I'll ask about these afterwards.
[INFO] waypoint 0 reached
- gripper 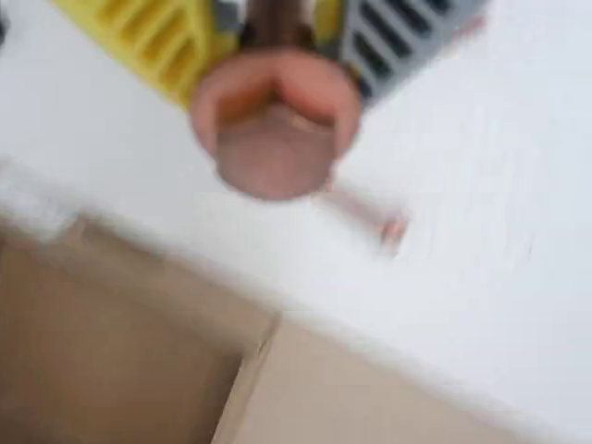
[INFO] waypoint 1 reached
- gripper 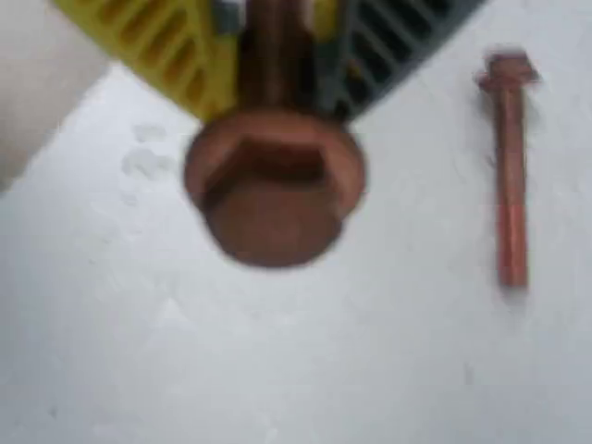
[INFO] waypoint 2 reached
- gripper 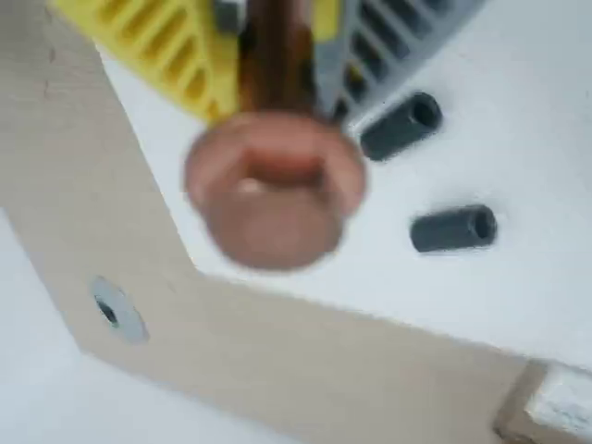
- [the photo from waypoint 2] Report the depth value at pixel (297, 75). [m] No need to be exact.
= 0.07
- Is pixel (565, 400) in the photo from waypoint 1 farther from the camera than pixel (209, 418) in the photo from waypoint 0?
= no
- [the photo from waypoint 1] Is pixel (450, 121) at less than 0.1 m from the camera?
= no
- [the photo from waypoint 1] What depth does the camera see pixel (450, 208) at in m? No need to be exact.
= 0.26
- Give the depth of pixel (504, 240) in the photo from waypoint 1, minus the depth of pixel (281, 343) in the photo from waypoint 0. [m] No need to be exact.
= -0.13
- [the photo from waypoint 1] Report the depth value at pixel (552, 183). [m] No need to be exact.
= 0.25
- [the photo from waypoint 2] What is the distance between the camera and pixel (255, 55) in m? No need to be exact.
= 0.08
